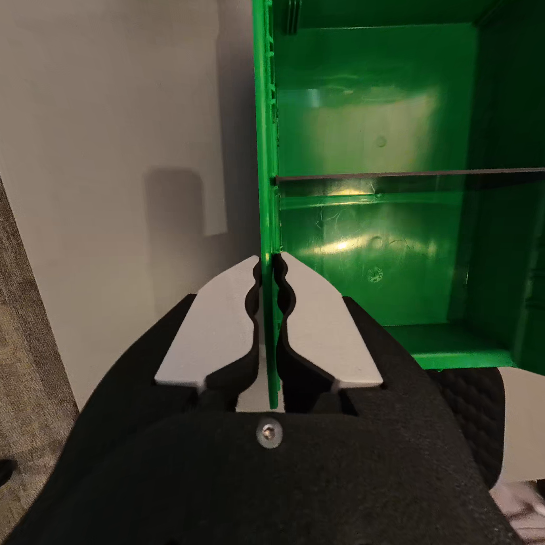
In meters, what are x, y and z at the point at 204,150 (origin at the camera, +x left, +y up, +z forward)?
(0.061, 0.109, 0.204)

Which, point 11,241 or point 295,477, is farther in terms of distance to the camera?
point 11,241

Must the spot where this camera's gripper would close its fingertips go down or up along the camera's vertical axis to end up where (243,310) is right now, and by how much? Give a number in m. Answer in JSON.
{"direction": "down", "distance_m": 0.023}

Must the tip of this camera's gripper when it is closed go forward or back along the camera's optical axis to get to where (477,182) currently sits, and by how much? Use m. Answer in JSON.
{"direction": "forward", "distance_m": 0.032}

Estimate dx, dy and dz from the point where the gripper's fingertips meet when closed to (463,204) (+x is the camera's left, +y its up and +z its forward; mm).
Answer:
(-177, 54, 67)

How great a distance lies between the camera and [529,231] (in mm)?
174

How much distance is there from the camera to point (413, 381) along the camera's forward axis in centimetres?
6.4

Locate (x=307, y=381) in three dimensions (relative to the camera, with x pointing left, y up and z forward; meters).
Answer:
(-0.010, -0.032, 0.068)

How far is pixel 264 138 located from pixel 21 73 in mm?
239

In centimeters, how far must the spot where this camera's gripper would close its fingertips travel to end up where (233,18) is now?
20.5

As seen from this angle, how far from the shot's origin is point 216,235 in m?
0.217

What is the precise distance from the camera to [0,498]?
1156 mm

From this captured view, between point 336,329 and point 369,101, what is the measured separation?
8.21 inches

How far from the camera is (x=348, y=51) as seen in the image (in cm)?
18.6

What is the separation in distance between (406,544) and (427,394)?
0.034m

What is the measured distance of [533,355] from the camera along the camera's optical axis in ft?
0.581

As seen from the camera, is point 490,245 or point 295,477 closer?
point 295,477

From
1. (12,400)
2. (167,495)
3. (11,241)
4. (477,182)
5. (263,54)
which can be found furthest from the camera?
(12,400)

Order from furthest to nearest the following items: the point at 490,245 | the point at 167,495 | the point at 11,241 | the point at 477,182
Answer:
the point at 11,241 > the point at 490,245 > the point at 477,182 > the point at 167,495

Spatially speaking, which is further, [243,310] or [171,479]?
[243,310]

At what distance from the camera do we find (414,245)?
0.709 feet

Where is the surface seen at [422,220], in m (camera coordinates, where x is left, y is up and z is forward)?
(-0.139, 0.049, 0.212)

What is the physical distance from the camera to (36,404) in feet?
3.472

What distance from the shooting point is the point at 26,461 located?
1.115 meters

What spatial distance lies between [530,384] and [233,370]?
35.8 centimetres

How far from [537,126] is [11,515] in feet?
7.491

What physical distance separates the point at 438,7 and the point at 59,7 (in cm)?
29.6
